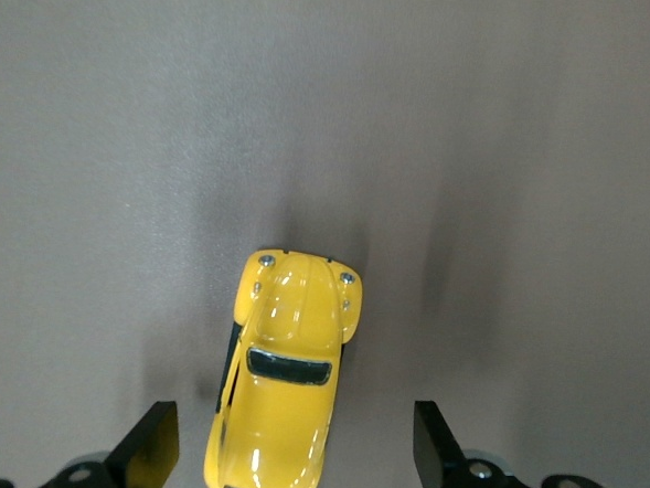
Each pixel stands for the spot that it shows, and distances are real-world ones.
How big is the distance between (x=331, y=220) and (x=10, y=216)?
0.400 feet

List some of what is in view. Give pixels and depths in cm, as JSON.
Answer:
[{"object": "car", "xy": [286, 357], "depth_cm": 14.6}]

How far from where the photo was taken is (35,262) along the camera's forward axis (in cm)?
16.2

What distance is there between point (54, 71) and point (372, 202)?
0.129 meters

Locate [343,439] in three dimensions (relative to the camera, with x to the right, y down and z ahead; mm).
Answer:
(8, 84, 180)

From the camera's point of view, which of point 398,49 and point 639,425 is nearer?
point 398,49

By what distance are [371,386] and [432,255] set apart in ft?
0.200

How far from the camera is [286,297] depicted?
15.0 centimetres

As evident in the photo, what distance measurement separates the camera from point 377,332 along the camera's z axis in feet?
0.586

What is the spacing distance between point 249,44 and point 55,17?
71 mm

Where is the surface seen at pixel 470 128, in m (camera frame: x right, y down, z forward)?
(0.060, -0.047, 0.175)

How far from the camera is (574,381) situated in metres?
0.188

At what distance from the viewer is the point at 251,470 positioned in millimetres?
145

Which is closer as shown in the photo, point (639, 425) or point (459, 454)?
point (459, 454)

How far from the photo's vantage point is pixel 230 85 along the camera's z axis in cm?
16.5

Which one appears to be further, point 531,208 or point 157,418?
point 531,208

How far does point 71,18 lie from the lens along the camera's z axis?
0.157m

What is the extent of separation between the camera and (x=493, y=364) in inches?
7.24
